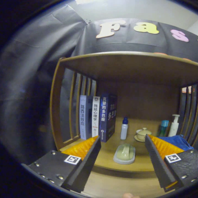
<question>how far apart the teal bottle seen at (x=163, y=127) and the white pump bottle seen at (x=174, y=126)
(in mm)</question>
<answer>~67 mm</answer>
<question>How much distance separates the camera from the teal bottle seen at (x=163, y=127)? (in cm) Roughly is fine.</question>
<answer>35 cm, roughly.</answer>
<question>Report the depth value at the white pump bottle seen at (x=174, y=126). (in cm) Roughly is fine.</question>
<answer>Roughly 33 cm from the viewpoint.</answer>
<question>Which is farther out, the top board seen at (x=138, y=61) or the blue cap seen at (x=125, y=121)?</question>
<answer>The blue cap is further away.</answer>
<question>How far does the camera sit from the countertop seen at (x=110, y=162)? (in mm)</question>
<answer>Around 244 mm.</answer>
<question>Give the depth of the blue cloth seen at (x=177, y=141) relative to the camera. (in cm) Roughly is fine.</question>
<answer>Roughly 23 cm from the viewpoint.</answer>
